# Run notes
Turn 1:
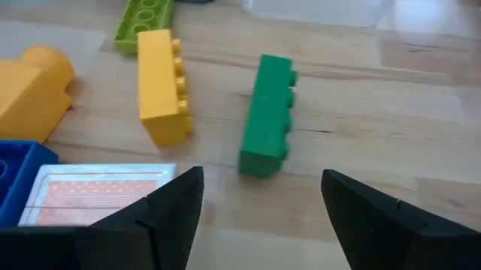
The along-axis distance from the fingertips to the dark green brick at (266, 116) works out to 1.0 in.
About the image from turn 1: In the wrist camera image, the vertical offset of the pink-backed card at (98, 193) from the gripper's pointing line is 0.5 in down.
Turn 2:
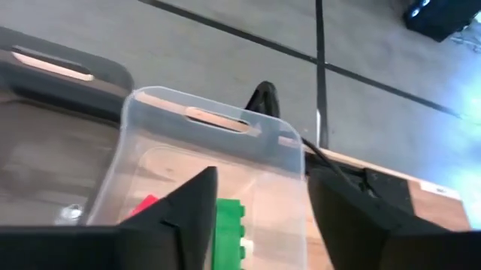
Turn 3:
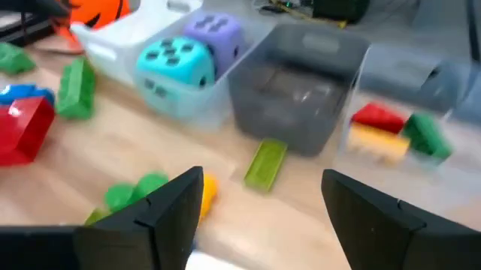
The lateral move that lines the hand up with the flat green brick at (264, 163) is 0.7 in to the right.
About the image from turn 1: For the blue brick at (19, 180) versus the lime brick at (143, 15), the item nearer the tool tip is the blue brick.
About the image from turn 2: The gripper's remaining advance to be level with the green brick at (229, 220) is 2.6 in.
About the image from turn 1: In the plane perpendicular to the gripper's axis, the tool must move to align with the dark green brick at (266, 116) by 0.1 in to the right and 0.8 in up.
